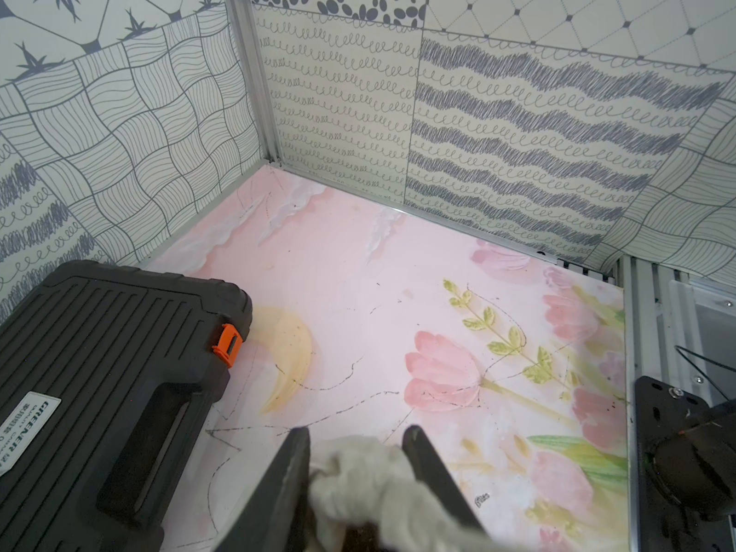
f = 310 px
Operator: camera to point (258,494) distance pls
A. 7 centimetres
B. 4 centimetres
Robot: A. 7 centimetres
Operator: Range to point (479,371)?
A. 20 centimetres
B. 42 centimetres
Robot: B. 42 centimetres
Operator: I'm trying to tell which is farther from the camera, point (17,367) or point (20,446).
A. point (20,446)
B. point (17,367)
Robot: B. point (17,367)
